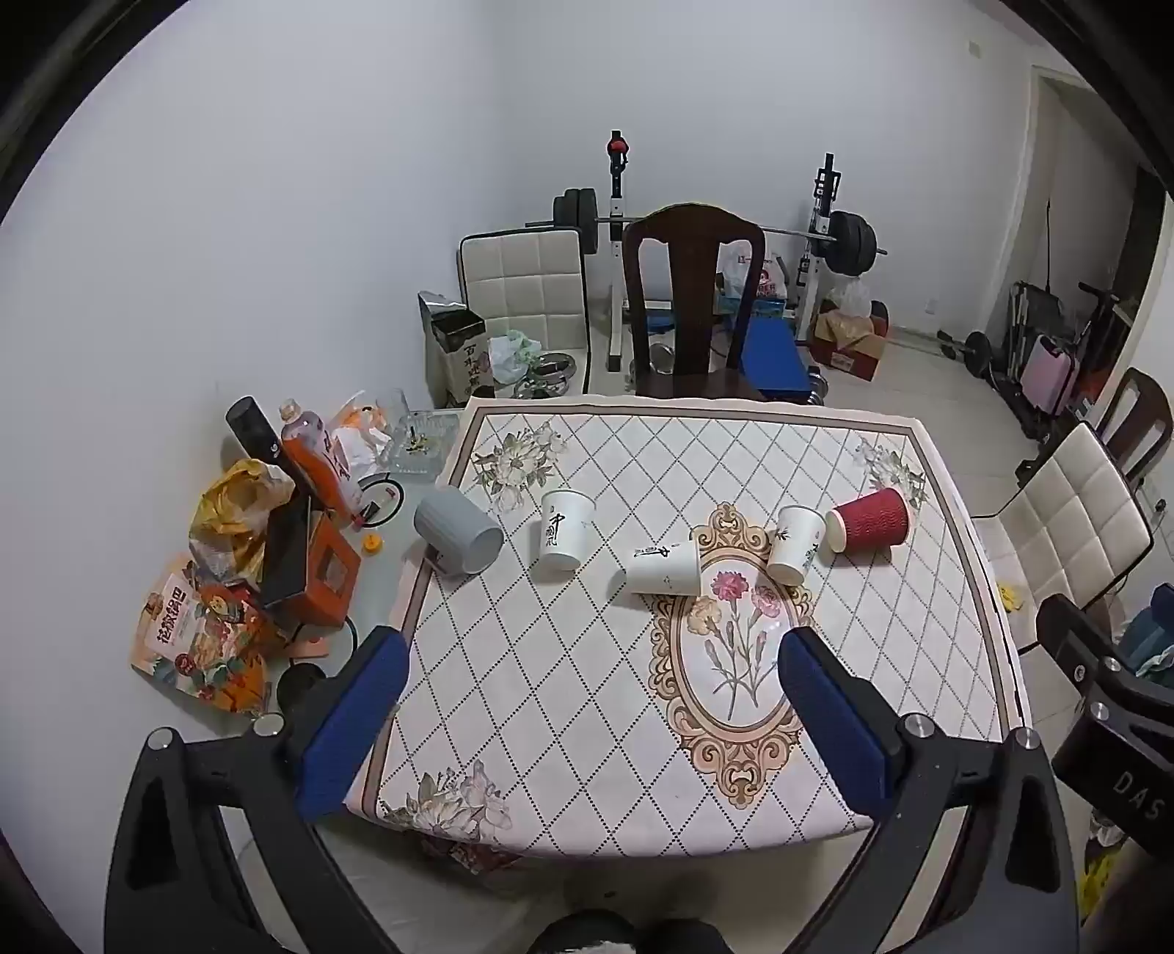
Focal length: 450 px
How much length does the grey cup at 467,538 have?

0.125m.

Range to the white paper cup at 800,525?

0.545m.

